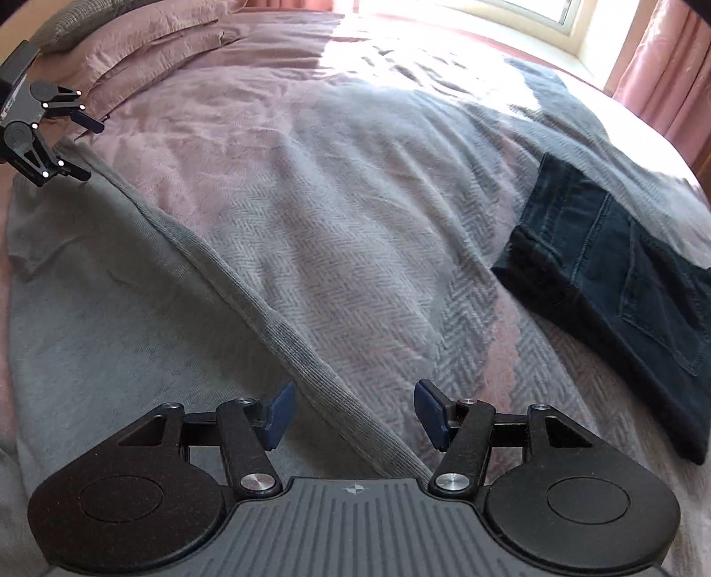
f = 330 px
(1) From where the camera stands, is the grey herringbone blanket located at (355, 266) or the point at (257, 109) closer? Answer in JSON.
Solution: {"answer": "grey herringbone blanket located at (355, 266)"}
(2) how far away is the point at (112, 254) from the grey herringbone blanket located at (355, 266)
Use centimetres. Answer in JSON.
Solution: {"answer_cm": 18.1}
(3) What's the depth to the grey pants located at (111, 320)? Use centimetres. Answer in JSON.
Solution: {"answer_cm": 17.3}
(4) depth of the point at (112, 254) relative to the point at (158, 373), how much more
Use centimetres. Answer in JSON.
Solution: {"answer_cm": 2.8}
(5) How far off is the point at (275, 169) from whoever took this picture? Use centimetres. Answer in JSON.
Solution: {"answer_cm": 24.5}
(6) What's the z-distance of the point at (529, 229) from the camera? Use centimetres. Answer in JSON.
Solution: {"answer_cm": 21.1}
